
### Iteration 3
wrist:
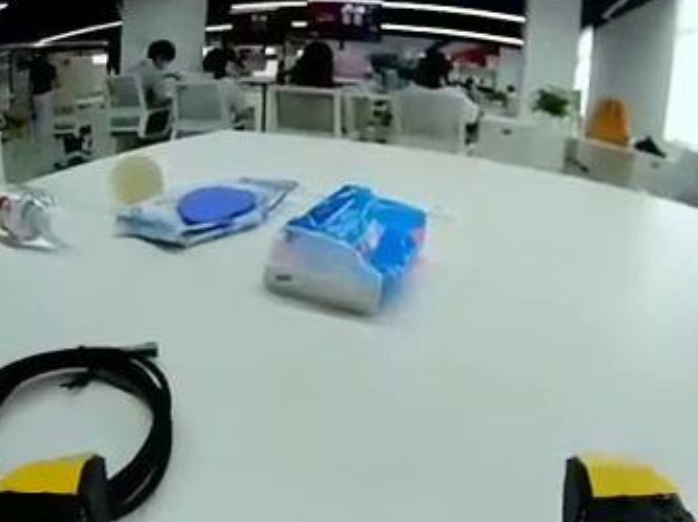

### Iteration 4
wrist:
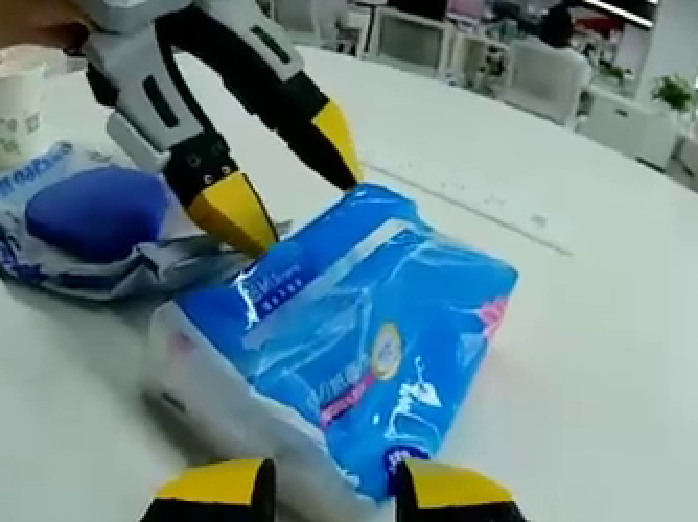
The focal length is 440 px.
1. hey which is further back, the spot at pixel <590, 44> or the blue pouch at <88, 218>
spot at pixel <590, 44>
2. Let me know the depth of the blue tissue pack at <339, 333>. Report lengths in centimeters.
13.7
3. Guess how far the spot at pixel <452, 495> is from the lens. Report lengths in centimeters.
8.7
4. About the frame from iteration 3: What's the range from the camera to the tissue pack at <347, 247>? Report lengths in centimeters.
32.8
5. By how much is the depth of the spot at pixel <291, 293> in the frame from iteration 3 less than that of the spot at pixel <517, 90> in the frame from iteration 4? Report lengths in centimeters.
204.3
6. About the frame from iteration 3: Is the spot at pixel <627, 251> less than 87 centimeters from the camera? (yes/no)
yes
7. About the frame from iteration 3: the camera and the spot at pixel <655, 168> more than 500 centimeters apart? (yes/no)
no
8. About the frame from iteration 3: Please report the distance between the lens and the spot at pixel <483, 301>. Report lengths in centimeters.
36.8
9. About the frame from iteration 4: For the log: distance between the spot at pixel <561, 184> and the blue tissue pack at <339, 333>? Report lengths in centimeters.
44.8
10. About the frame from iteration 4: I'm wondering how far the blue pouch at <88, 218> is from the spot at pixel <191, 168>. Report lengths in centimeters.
9.6
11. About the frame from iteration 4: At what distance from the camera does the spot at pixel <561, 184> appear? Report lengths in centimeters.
48.4
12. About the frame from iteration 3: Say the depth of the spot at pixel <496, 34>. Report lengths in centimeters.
485.8
